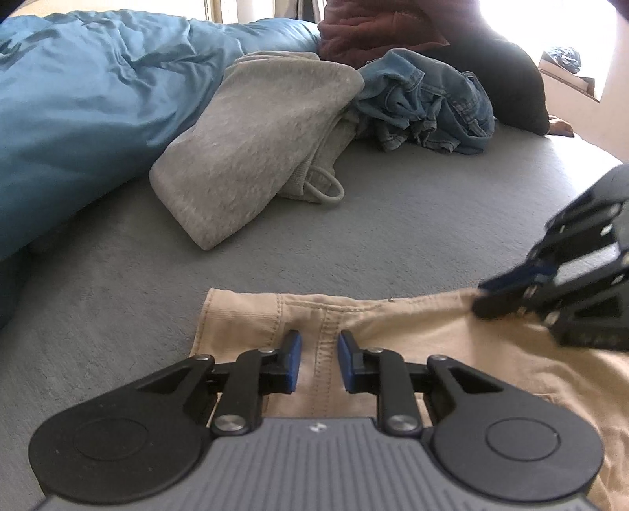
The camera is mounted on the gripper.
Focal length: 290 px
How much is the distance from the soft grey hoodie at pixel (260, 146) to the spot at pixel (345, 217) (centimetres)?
9.5 centimeters
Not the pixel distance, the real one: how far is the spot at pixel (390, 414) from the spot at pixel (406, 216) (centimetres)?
21.3 centimeters
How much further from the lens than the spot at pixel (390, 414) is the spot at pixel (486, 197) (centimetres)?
21.2 centimeters
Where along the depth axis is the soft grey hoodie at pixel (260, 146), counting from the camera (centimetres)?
21.8 centimeters
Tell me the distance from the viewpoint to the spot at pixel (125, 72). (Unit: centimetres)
24.5 centimeters
